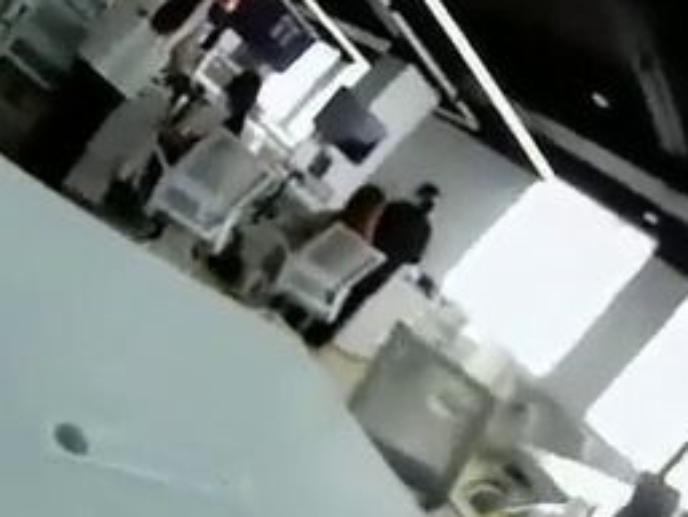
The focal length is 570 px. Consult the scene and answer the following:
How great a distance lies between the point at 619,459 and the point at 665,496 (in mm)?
3636

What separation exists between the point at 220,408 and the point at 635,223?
516.1 centimetres

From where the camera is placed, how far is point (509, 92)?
16.637 feet

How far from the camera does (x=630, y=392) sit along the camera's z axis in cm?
430.0

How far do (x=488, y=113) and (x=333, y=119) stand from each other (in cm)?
304.6

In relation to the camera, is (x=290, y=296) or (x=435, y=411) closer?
(x=435, y=411)

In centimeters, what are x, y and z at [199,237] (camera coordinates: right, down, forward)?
(-75.3, -11.1, 285.5)

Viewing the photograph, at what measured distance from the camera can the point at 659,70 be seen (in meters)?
2.97

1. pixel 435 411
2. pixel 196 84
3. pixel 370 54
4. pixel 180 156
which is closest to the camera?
pixel 435 411

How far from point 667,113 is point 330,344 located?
2912 mm

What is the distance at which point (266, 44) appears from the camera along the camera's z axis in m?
3.23

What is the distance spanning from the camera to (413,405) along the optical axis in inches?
62.01

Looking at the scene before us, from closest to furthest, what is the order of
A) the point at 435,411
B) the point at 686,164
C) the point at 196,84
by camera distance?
the point at 435,411
the point at 196,84
the point at 686,164

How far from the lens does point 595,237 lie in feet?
17.01

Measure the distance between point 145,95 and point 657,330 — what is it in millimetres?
4394

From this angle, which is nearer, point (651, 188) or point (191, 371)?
point (191, 371)

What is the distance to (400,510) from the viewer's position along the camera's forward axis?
0.93 m

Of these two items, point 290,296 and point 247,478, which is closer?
point 247,478

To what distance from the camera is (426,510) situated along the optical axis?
157.7cm

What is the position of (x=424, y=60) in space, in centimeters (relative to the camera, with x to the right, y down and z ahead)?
(80.0, -222.2, 610.0)

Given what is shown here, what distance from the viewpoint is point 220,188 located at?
9.042 feet

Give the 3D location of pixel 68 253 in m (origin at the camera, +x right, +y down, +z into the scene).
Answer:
(-0.452, -0.013, 0.834)

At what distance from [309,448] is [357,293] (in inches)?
115.57
